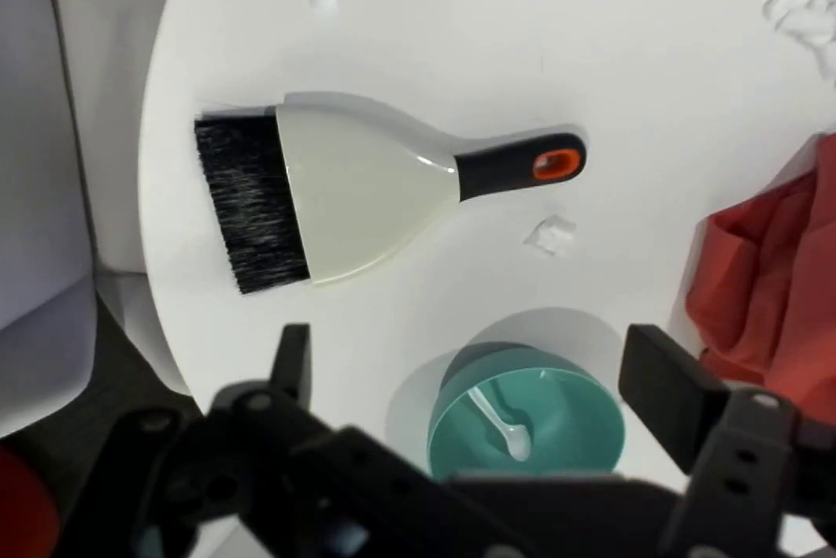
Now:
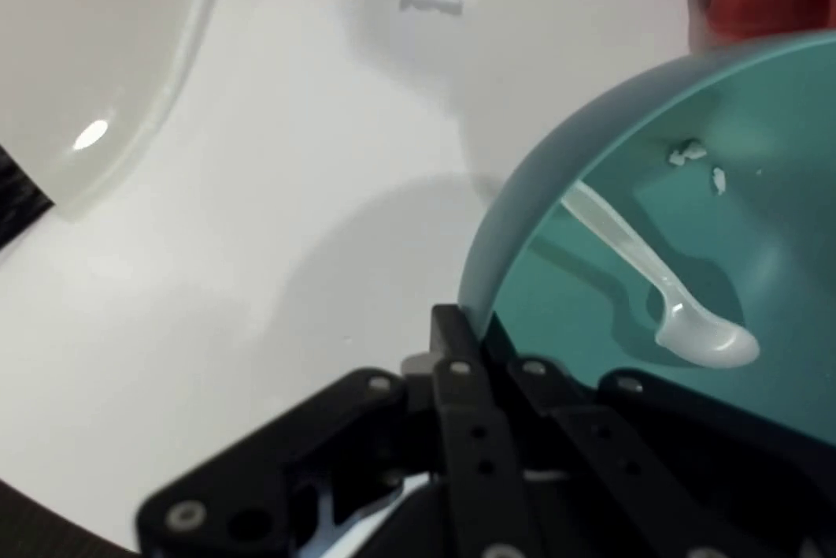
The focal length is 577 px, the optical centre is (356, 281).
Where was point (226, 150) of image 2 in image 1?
[400, 278]
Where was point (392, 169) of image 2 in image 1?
[481, 316]
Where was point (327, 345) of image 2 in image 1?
[403, 392]
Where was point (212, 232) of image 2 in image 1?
[372, 314]
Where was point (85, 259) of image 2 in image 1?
[302, 305]
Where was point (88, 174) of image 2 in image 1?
[334, 275]
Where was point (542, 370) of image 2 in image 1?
on the gripper
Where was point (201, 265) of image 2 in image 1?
[359, 328]
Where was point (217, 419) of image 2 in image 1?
[324, 409]
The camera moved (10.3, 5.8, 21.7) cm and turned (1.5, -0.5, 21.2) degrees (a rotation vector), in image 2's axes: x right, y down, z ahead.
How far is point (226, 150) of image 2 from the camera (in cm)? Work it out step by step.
In image 1: (400, 278)
Lens distortion: small
Corrected for the turn = (400, 278) rotated by (-1.5, 0.5, -21.2) degrees = (404, 276)
Disparity in x = 404 - 226 = 178 px
Pixels from centre = 404 - 356 = 48 px
Depth = (focal length × move right - pixels from centre × move ahead) / disparity = (577 × 10.3 - 48 × 21.7) / 178 = (5943.1 - 1041.6) / 178 = 4901.5 / 178 = 27.5 cm
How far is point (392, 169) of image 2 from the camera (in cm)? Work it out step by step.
In image 1: (481, 316)
Lens distortion: small
Corrected for the turn = (481, 316) rotated by (-1.5, 0.5, -21.2) degrees = (493, 282)
Disparity in y = 282 - 169 = 113 px
Pixels from centre = 282 - 281 = 1 px
Depth = (focal length × move down - pixels from centre × move ahead) / disparity = (577 × 5.8 - 1 × 21.7) / 113 = (3346.6 - 21.7) / 113 = 3324.9 / 113 = 29.4 cm
